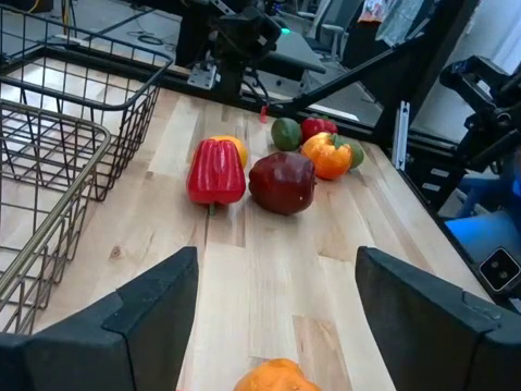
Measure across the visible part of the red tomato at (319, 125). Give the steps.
Actual size ≈ 6.2 cm
Edges: (301, 131), (333, 122)
Size in pixels = √((333 - 301)² + (131 - 122)²) = 33 px
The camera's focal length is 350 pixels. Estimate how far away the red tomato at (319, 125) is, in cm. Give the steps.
Depth = focal length · actual size / size in pixels = 350 · 6.2 / 33 = 65.8 cm
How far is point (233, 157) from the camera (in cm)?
41.3
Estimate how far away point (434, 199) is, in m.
0.87
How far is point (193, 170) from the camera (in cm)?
40.6
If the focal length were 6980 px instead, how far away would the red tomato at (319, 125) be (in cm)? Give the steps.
Depth = focal length · actual size / size in pixels = 6980 · 6.2 / 33 = 1311.4 cm
